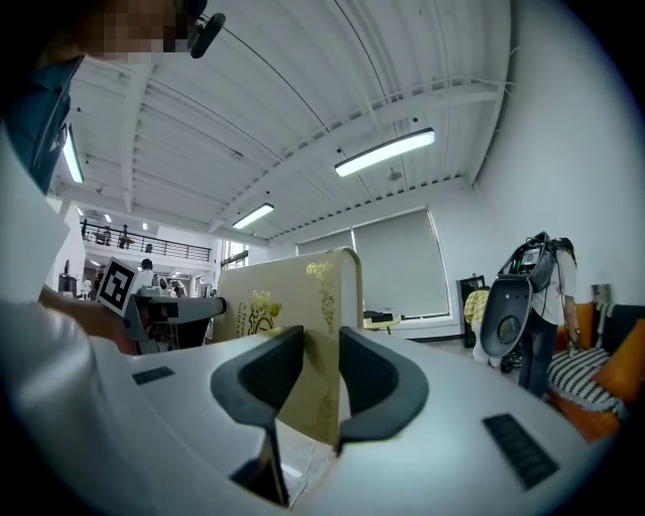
Question: Give me the range from the camera to the spot at pixel <223, 144>. Reply in plain English.
Answer: Somewhere near 1.44 m.

Question: So how far away from us is the spot at pixel <319, 190> in this picture? Reply in plain English.
Answer: 2.71 m.

Question: For the spot at pixel <376, 175> and the spot at pixel <315, 155>, which is farther from the camera? Reply in plain English.
Answer: The spot at pixel <376, 175> is farther.

